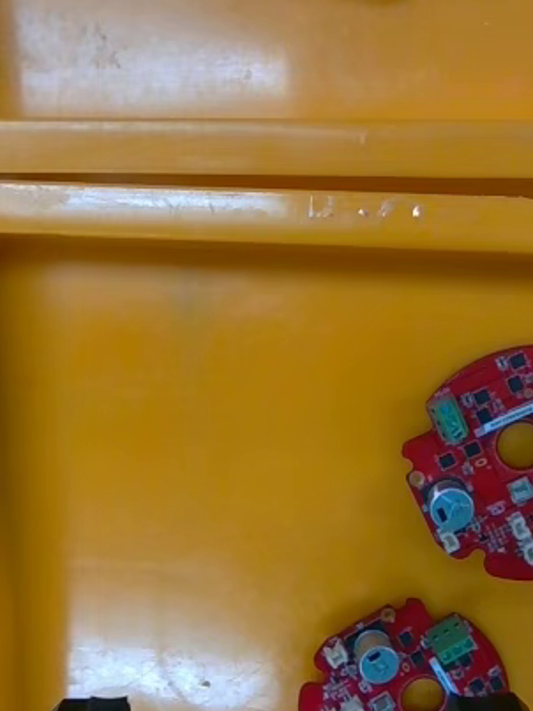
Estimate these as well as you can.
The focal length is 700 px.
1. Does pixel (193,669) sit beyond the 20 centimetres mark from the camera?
yep
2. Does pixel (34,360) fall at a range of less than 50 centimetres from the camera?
yep
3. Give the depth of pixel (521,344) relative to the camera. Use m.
0.263
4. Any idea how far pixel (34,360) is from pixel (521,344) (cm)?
19.1
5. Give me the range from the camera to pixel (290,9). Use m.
0.250
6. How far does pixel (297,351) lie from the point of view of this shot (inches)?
10.6
